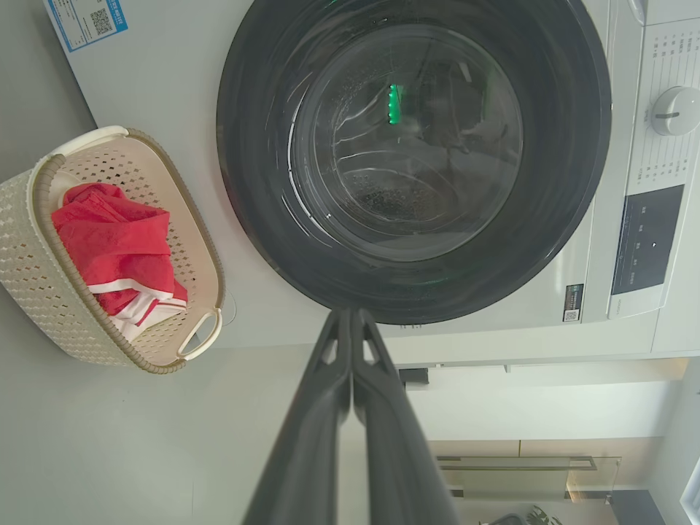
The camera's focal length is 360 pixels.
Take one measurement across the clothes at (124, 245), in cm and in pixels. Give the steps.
True size ≈ 20.5 cm
Endpoints: (90, 184), (166, 319)
Size in pixels = √((166 − 90)² + (319 − 184)²) = 155 px
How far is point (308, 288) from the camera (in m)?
0.543
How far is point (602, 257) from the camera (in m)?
0.514
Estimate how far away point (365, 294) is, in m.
0.538
